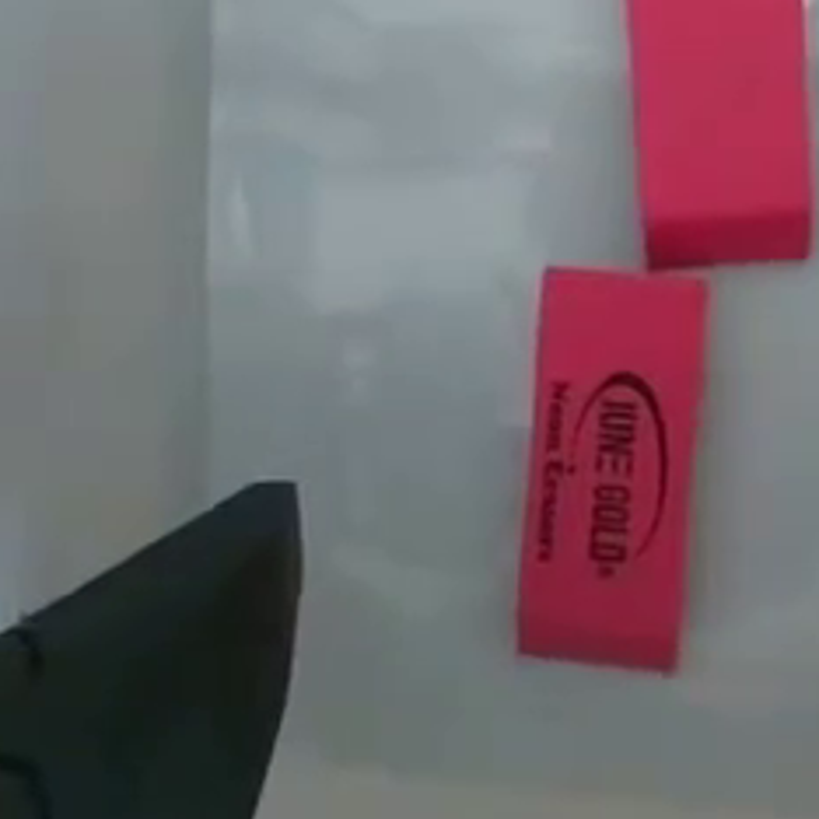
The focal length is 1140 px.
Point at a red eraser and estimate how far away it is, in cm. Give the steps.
Pixel: (621, 323)
Endpoints: (597, 658), (626, 274)
Size in the image = √((626 - 597)² + (658 - 274)²) = 385 px
Real size ≈ 4.9 cm
Depth = focal length × real size / size in the image = 1140 × 4.9 / 385 = 14.5 cm
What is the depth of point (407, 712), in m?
0.15
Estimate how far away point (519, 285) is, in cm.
14.5
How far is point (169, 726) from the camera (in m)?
0.07
